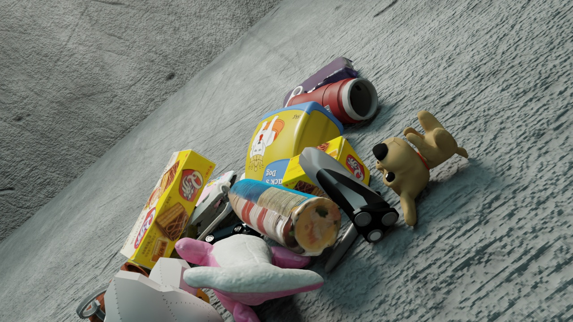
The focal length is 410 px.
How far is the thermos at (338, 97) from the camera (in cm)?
82.8
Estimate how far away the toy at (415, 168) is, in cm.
52.5
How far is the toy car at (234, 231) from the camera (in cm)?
72.8
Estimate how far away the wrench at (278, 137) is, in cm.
90.0
